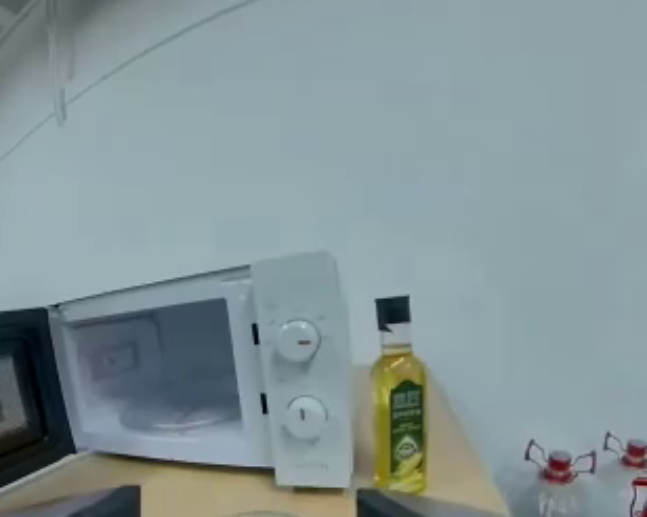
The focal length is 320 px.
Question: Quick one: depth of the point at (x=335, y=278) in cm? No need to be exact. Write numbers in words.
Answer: Twenty-nine centimetres.

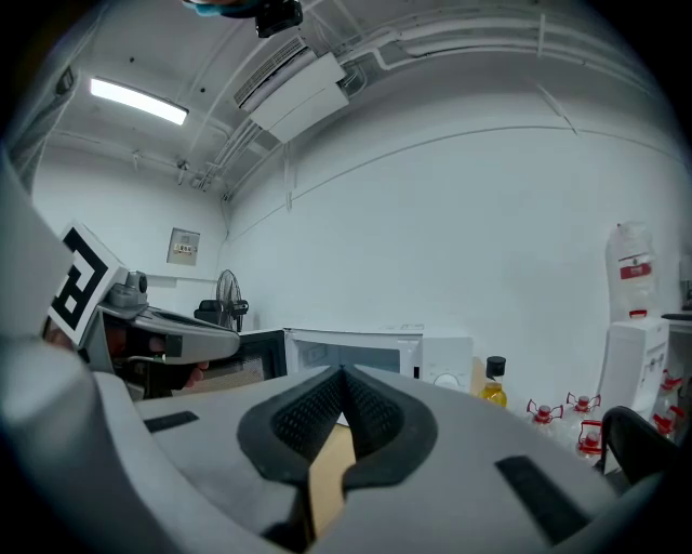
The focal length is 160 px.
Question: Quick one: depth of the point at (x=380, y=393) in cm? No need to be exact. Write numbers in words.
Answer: Seven centimetres.

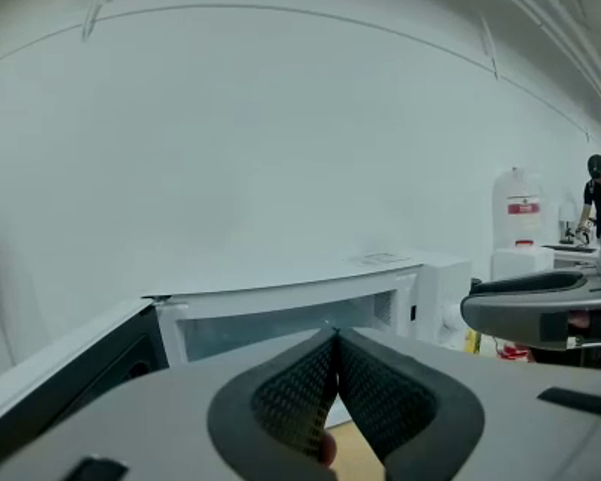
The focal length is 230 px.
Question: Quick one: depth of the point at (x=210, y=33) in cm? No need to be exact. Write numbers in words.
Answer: Seventy-five centimetres.

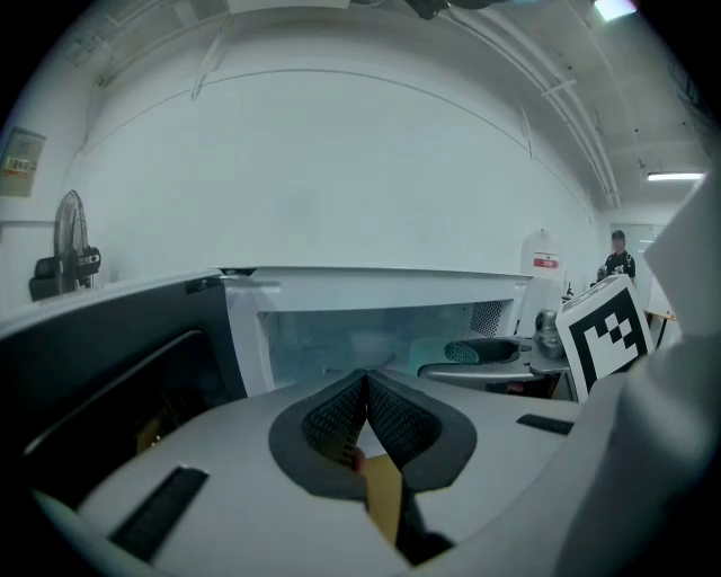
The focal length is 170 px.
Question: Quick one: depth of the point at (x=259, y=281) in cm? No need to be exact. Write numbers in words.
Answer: Ten centimetres.

